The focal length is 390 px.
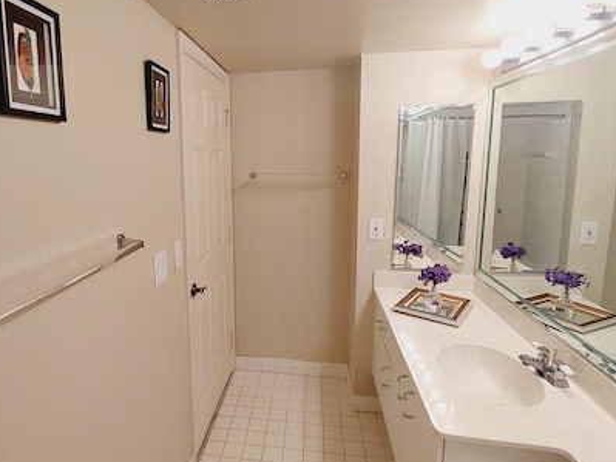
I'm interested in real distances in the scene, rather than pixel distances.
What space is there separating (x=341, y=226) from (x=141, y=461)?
1.80 meters

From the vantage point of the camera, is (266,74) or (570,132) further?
(266,74)

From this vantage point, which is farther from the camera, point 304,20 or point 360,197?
point 360,197

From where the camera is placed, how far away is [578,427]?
1.27 m

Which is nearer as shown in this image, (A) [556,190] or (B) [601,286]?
(B) [601,286]

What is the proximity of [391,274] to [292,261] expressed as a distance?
0.70m

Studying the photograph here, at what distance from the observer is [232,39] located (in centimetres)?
178

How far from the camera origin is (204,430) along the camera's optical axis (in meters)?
2.17

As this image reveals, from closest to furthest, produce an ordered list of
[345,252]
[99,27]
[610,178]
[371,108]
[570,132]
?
[99,27] → [610,178] → [570,132] → [371,108] → [345,252]

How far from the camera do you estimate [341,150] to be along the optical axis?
8.52 feet

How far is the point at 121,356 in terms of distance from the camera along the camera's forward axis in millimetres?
1196

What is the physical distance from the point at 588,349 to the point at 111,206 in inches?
64.1

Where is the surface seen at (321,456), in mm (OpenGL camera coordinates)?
(51, -1228, -2162)

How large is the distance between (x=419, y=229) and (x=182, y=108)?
58.6 inches

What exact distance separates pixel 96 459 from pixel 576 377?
159cm

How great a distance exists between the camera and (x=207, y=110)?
2.06m

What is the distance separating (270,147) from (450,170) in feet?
3.61

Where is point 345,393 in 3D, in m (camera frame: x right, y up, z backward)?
(0.22, -1.11, -2.73)

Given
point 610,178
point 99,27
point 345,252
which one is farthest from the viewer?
point 345,252

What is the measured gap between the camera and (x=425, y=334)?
1.81 meters

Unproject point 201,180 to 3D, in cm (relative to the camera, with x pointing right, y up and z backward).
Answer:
(-59, 28, -199)

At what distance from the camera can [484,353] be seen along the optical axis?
174cm

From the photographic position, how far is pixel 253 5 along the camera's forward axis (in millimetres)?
1380
